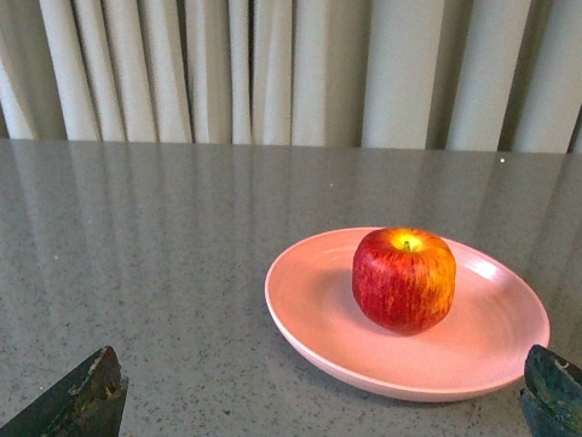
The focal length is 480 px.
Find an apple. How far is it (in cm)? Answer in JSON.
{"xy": [404, 279], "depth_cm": 30.5}
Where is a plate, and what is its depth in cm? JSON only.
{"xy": [489, 341], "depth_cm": 32.7}
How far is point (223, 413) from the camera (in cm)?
27.7
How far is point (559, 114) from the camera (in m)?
0.679
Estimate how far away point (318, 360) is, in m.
0.282
